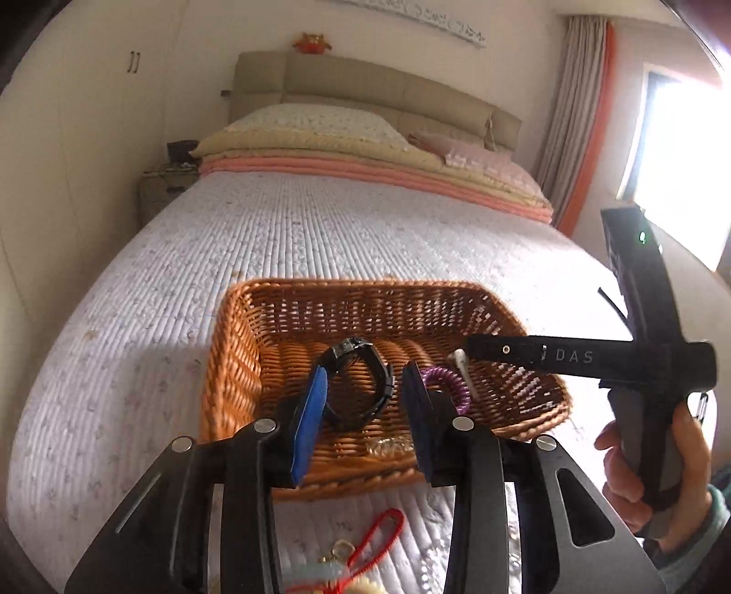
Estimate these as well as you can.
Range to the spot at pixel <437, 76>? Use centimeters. About 134.0 cm
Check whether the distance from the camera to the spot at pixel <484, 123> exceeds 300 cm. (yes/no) No
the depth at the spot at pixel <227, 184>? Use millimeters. About 705 mm
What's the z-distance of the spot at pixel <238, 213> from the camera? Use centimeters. About 53.0 cm
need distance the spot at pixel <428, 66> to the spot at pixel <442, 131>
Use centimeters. About 48.2 cm
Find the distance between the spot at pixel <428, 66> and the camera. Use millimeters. About 1289 mm
